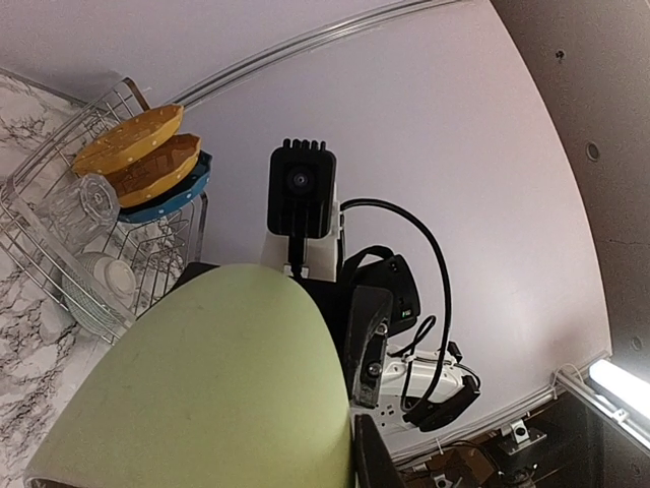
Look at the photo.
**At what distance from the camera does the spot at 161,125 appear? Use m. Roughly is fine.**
0.41 m.

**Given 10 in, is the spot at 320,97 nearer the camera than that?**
No.

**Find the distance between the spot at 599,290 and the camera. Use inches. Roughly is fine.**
27 in.

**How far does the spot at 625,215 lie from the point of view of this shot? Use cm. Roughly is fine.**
137 cm.

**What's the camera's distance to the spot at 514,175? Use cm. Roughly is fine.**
69 cm.

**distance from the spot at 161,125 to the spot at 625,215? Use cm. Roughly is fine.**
206 cm.

